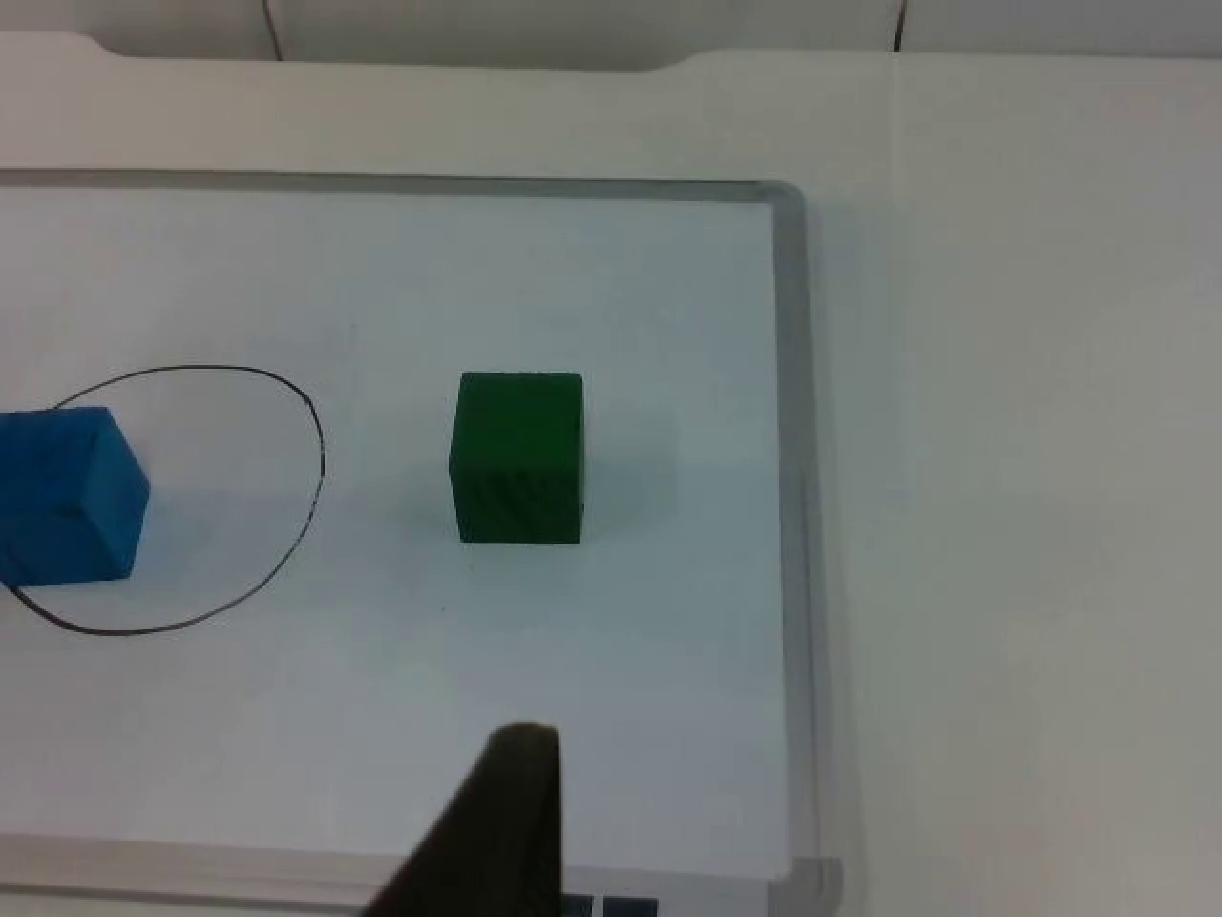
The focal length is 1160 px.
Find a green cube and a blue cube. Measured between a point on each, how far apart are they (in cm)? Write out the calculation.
Green cube: pixel (520, 421), depth ≈ 44.6 cm
Blue cube: pixel (73, 486), depth ≈ 43.5 cm
Offset in the image plane ≈ 16.6 cm
Depth offset = 44.6 − 43.5 = 1.1 cm
Distance = √(offset in the image plane² + depth offset²) = √(16.6² + 1.1²) = 16.6 cm
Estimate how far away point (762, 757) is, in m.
0.409
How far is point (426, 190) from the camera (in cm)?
63.1
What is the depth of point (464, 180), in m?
0.634
